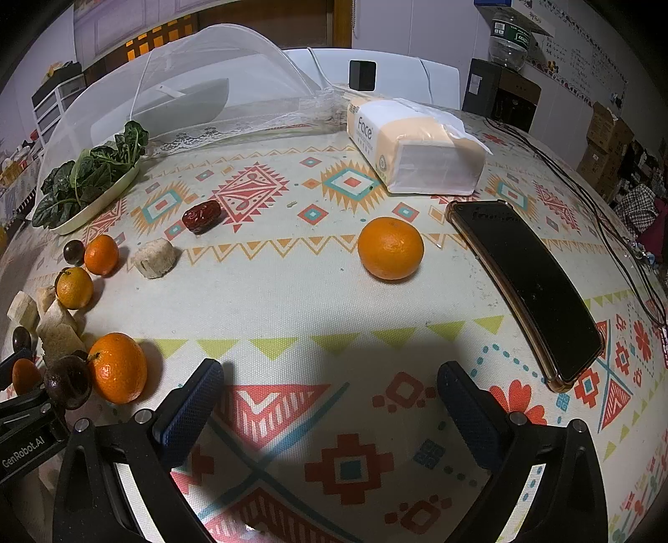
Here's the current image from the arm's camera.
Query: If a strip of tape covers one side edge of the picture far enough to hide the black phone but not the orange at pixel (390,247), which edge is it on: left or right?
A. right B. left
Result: A
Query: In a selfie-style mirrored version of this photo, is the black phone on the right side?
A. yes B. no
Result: B
